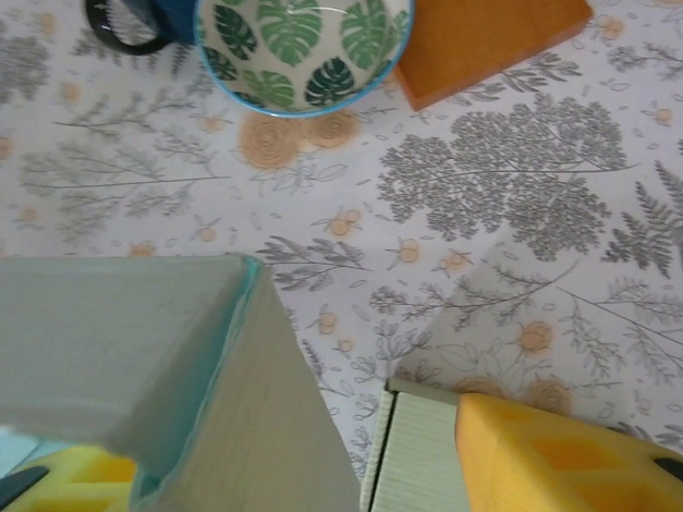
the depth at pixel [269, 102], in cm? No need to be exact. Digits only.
25
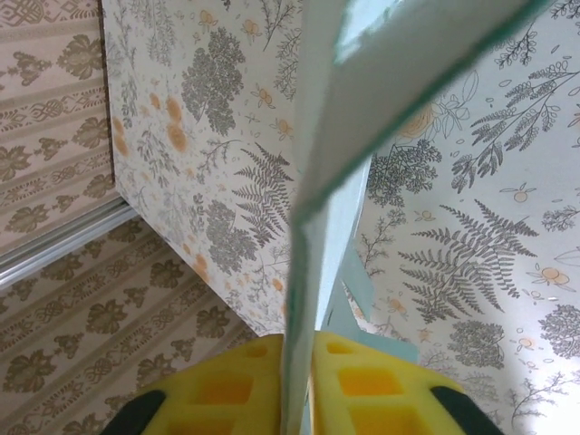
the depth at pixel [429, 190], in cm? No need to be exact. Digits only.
29
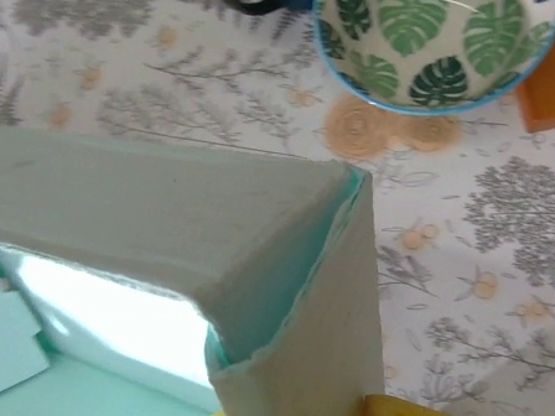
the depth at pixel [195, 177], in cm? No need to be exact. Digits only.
8
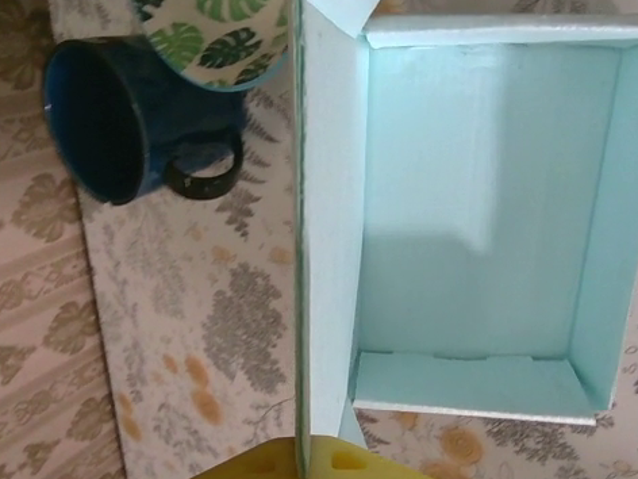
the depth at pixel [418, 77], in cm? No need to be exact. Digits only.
22
